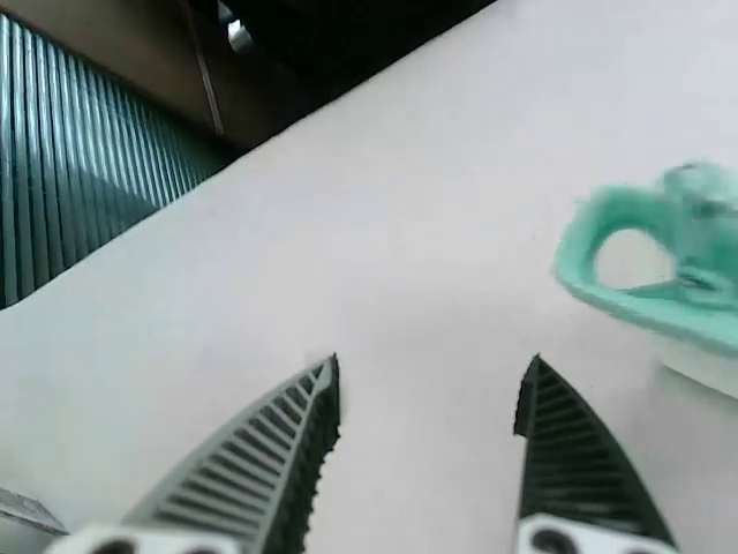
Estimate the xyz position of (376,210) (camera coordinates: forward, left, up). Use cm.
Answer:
(40.4, -0.5, 5.4)

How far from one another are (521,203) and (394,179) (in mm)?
101

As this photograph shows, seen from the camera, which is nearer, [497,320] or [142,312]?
[497,320]

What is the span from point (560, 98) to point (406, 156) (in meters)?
0.12

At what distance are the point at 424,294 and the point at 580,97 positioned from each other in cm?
17.5

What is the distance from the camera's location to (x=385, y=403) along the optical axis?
351 millimetres

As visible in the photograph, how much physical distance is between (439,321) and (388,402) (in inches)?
2.55

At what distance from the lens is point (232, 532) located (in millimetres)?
81

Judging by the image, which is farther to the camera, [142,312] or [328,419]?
[142,312]

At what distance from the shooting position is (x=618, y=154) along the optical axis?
34.1 centimetres

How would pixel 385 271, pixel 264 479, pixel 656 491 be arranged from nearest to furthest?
1. pixel 264 479
2. pixel 656 491
3. pixel 385 271

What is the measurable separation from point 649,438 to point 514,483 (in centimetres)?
7.7

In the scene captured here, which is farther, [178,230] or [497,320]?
[178,230]

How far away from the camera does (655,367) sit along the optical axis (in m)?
0.29

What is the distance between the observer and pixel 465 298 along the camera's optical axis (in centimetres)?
35.2

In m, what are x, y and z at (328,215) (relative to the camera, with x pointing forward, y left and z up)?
(0.422, 0.034, 0.052)

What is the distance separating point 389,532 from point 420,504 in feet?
0.09

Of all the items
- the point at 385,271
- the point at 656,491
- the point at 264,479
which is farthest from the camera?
the point at 385,271

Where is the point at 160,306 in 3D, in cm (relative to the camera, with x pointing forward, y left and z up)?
(46.4, 18.6, -2.4)

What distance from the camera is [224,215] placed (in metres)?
0.47

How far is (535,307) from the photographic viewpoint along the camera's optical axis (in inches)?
13.03

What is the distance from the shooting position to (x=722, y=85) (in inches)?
12.85

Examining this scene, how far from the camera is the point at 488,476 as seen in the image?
0.31 meters
